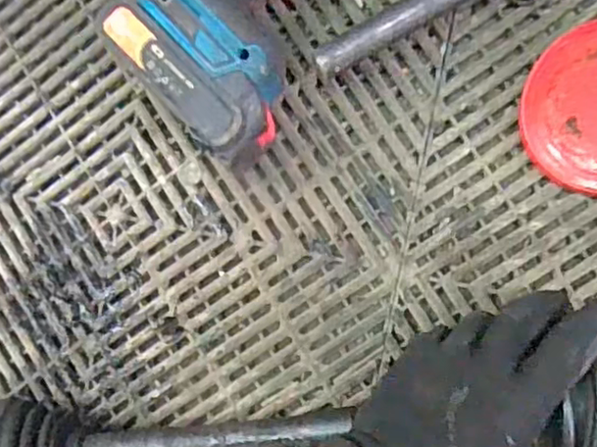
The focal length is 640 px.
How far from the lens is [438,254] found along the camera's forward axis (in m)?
0.416

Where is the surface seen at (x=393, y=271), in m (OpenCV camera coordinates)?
(0.063, 0.032, 0.416)

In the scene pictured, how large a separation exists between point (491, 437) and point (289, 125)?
241mm

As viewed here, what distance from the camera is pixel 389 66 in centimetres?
42.9

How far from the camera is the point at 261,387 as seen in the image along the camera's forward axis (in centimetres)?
42.4

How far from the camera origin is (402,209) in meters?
0.421

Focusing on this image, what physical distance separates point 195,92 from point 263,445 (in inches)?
8.16

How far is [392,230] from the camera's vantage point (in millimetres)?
421

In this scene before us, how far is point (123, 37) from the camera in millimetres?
377

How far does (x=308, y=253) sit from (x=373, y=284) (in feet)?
0.160

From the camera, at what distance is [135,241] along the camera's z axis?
44.8 cm

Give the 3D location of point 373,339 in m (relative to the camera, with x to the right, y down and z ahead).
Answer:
(0.050, 0.077, 0.415)

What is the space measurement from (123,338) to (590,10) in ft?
1.214

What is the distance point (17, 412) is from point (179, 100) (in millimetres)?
217

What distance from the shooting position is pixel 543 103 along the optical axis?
15.82 inches

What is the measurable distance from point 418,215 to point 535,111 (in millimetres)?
94

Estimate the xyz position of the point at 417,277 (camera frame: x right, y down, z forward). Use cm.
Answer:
(7.8, 3.6, 41.4)

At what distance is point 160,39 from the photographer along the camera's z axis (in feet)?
1.224
